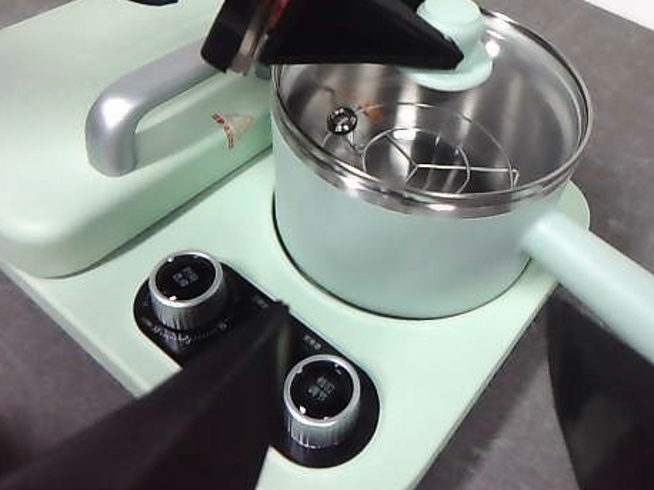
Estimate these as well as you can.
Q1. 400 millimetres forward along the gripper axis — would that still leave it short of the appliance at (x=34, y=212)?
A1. nope

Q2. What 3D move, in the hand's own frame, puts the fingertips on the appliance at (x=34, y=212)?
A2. left: 0.180 metres, then down: 0.058 metres, then forward: 0.172 metres

